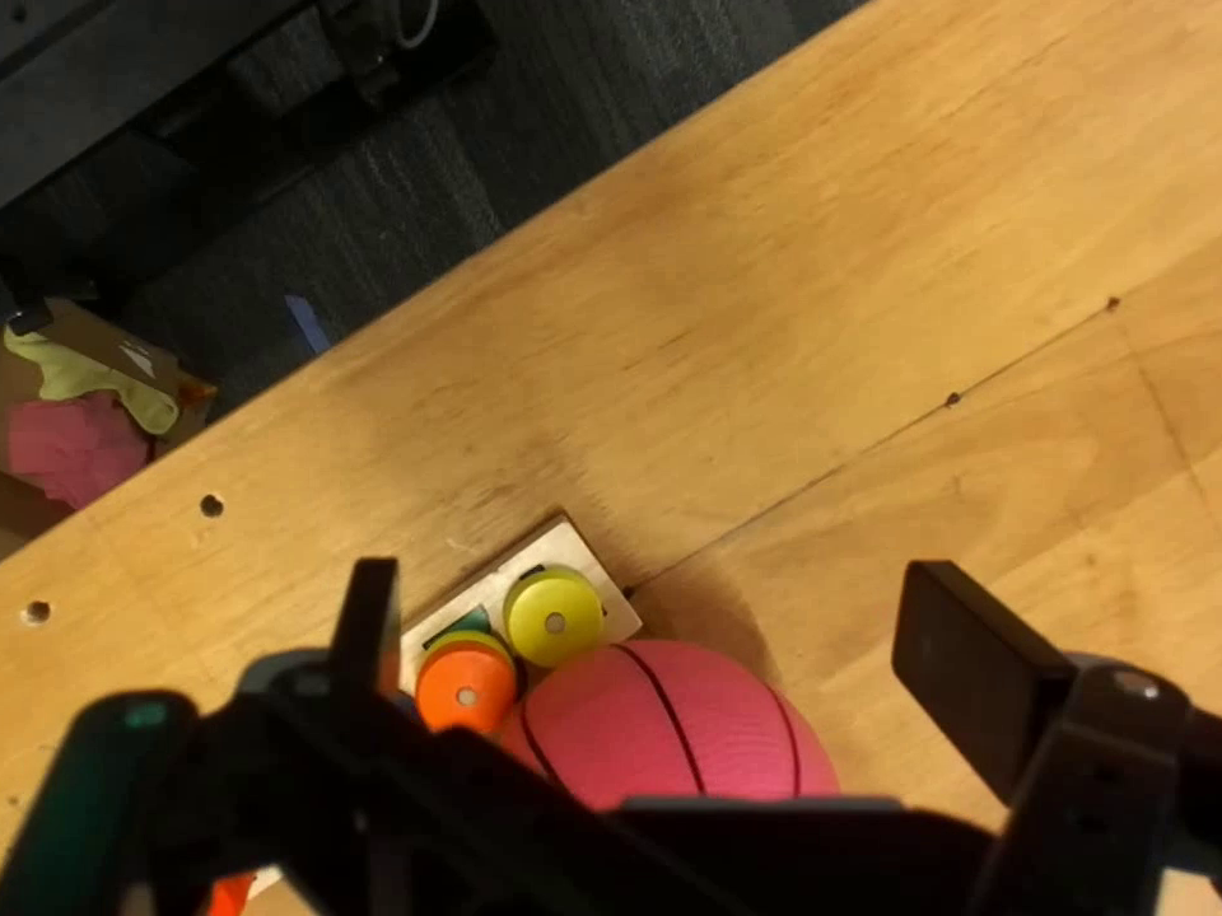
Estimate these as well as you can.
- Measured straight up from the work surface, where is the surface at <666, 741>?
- 3.7 in
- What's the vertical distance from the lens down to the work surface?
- 13.8 in
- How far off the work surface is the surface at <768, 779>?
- 4.0 in
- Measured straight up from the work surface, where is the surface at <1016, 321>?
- 0.0 in
